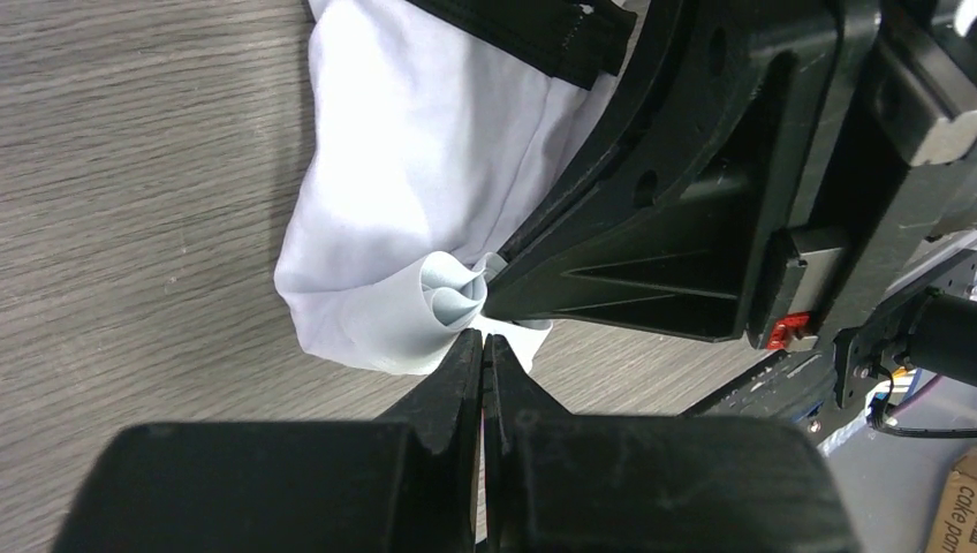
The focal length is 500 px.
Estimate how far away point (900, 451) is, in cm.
49.9
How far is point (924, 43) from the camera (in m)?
0.071
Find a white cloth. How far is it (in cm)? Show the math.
Location: (449, 131)
Edges: (418, 373), (463, 31)
Apparent size = √((463 − 418)² + (373 − 31)²) = 345 px
Real size ≈ 10.0 cm
Distance = focal length × real size ÷ apparent size = 500 × 10.0 ÷ 345 = 14.5 cm
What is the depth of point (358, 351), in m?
0.144
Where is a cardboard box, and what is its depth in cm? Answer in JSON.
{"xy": [954, 524], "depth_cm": 58.9}
